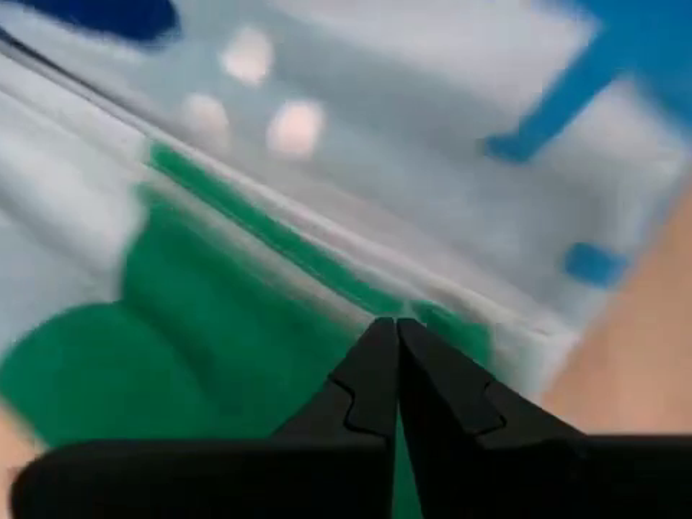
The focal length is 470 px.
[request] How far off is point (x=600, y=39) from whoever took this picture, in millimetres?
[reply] ~130 millimetres
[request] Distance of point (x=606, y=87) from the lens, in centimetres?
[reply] ~13.2 centimetres
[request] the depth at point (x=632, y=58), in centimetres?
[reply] ~13.0 centimetres
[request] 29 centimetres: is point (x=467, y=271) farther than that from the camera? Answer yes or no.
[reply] no
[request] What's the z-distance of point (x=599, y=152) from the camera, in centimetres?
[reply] ~13.4 centimetres
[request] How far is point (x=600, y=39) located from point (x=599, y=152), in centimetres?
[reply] ~3.1 centimetres
